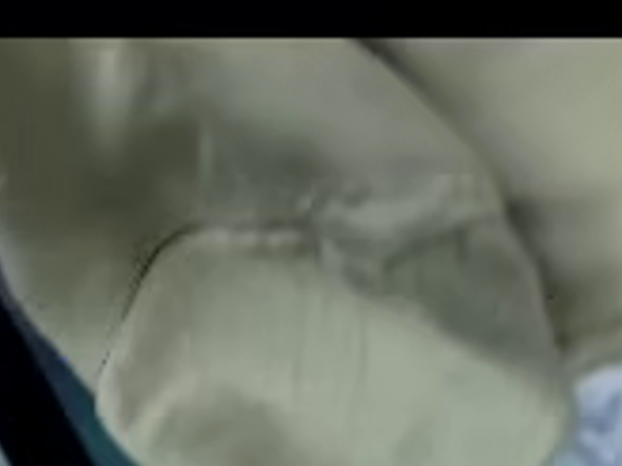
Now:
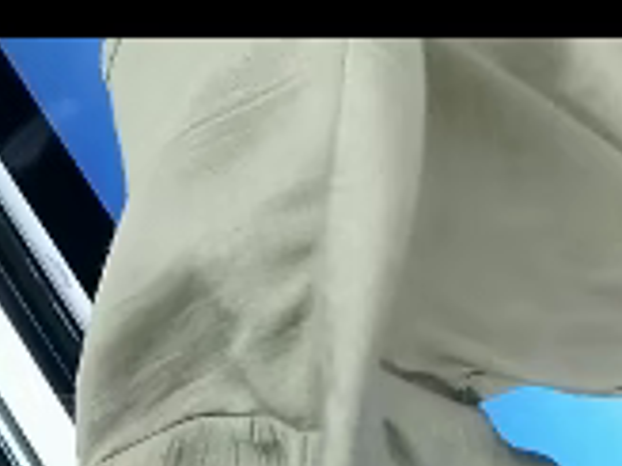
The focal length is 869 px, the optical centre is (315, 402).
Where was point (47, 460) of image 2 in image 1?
out of view
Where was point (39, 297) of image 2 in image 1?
out of view
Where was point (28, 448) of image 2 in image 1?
out of view
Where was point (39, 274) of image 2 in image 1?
out of view
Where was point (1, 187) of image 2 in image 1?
out of view
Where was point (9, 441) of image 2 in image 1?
out of view
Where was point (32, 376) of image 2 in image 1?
out of view
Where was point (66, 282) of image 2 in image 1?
out of view
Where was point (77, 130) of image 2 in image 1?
out of view
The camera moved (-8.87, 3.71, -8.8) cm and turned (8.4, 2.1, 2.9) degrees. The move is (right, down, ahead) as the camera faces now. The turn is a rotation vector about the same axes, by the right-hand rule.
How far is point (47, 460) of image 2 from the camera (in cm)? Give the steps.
In image 1: out of view, so can't triangulate
Depth ~ 46.1 cm
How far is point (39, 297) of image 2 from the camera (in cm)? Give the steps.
In image 1: out of view, so can't triangulate
Depth ~ 45.8 cm
